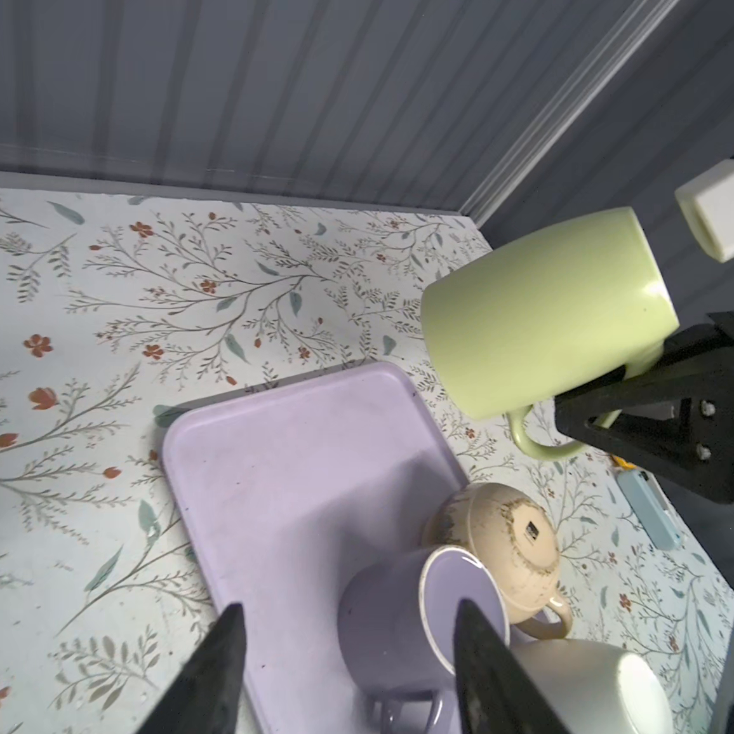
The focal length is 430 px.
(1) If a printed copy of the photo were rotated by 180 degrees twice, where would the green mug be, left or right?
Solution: Right.
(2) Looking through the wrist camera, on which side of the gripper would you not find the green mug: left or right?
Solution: Left.
